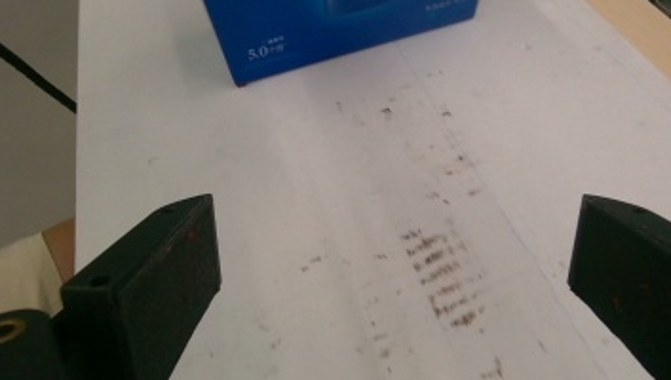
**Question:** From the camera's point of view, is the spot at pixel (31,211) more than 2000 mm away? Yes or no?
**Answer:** No

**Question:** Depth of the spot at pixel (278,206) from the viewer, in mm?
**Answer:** 314 mm

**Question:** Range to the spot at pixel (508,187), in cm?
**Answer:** 30.8 cm

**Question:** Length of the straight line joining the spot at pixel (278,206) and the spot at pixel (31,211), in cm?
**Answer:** 106.6 cm

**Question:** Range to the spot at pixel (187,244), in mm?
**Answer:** 83 mm

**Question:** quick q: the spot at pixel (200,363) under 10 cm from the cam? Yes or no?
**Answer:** No

